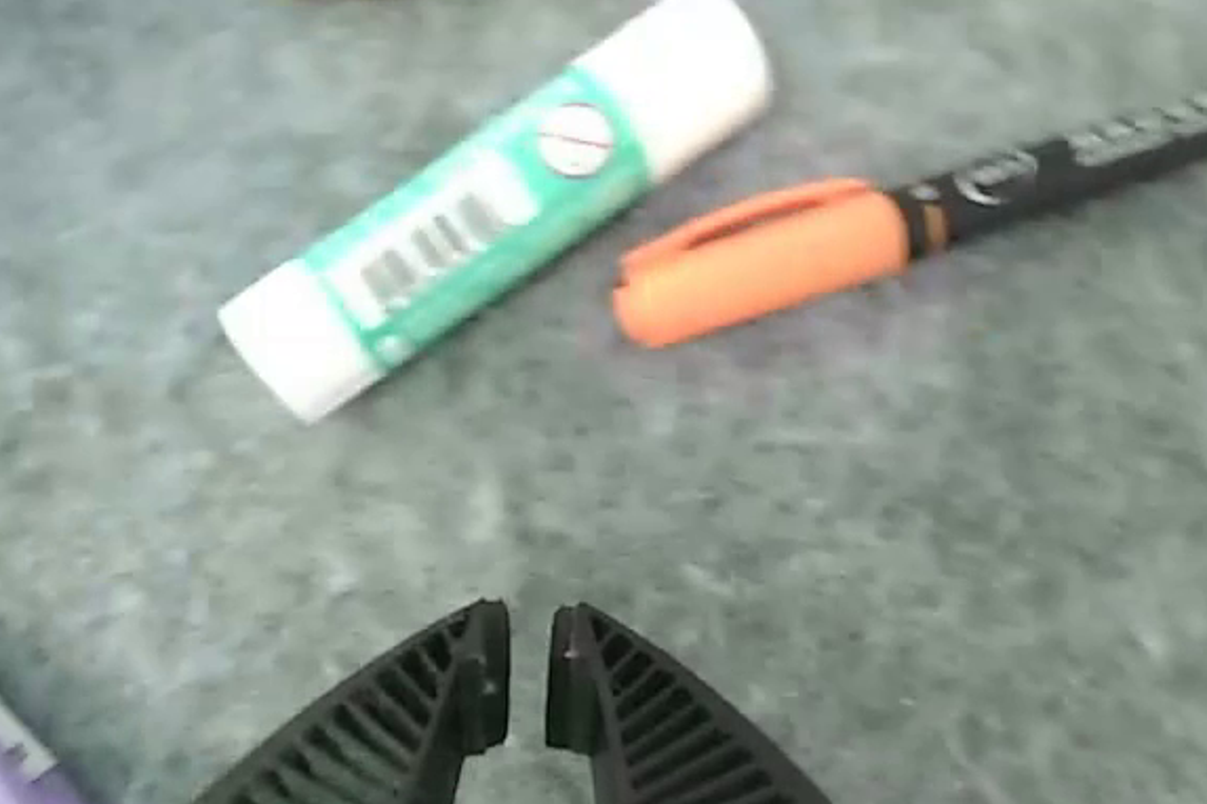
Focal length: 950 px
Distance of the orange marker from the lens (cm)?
13.2 centimeters
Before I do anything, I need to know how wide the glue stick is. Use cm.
1.9 centimeters
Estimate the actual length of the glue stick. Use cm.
8.2 centimeters
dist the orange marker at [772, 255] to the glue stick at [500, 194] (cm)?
3.8 centimeters
